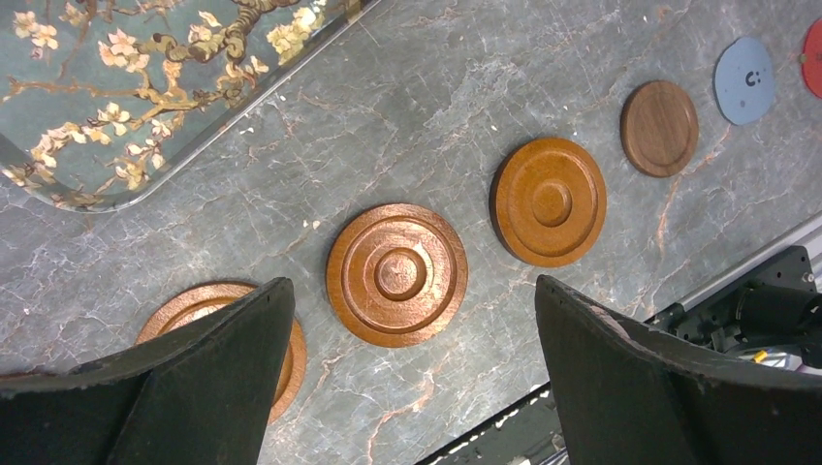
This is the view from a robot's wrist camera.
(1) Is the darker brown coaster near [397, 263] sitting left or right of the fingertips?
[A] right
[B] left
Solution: [B]
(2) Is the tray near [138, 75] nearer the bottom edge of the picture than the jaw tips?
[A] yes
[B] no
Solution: [B]
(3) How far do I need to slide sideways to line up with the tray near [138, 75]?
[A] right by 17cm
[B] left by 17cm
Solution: [B]
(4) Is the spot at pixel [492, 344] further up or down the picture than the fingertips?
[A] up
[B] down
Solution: [B]
